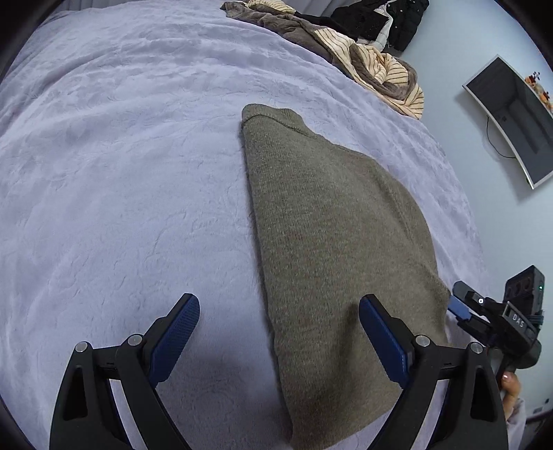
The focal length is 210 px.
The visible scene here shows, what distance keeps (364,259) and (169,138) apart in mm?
205

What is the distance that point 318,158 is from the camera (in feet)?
0.599

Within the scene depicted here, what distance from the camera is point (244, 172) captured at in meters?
0.189

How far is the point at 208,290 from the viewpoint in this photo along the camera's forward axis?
137 millimetres

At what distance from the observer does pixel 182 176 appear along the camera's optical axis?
0.542 feet

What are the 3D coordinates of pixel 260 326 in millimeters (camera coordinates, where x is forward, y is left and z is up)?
(138, 12, -62)

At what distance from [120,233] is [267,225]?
0.113m

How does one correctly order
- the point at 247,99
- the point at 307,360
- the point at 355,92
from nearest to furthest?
the point at 307,360 → the point at 247,99 → the point at 355,92

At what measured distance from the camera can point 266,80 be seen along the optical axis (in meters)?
0.249

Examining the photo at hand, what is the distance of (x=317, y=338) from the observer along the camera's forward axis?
11.5 cm

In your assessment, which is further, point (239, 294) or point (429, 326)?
point (429, 326)

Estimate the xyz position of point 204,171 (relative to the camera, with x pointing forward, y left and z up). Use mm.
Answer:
(174, 65, 57)

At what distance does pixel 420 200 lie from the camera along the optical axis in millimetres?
307

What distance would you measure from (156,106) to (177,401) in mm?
273

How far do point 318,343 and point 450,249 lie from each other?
0.334 m

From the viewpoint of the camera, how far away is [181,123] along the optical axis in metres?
0.184

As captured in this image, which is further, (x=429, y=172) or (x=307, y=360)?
(x=429, y=172)

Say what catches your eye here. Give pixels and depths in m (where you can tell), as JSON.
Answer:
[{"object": "monitor", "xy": [512, 118]}, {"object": "lilac bedspread", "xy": [121, 173], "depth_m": 0.144}, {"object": "olive-brown knit sweater", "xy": [328, 225], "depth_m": 0.147}]
